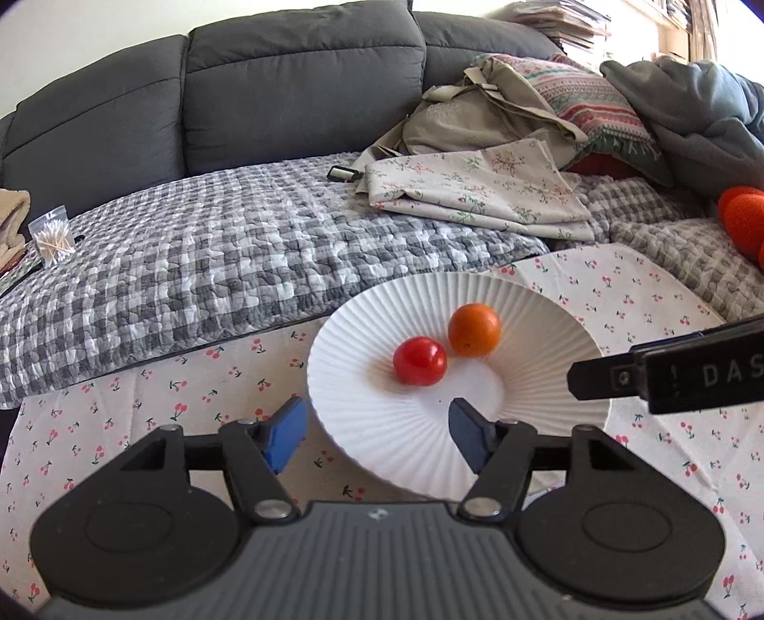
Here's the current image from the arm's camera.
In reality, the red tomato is 3.9 centimeters wide.
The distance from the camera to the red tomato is 25.1 centimeters.
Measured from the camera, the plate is 22.4 centimeters away.
